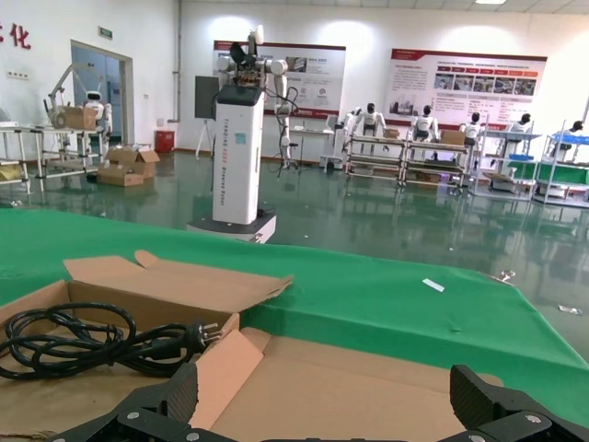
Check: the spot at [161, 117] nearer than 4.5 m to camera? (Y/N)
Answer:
N.
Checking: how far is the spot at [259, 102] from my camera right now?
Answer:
2.46 m.
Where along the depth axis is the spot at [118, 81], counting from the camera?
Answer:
6.00 m.
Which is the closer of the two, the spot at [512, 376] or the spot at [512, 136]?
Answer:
The spot at [512, 376].
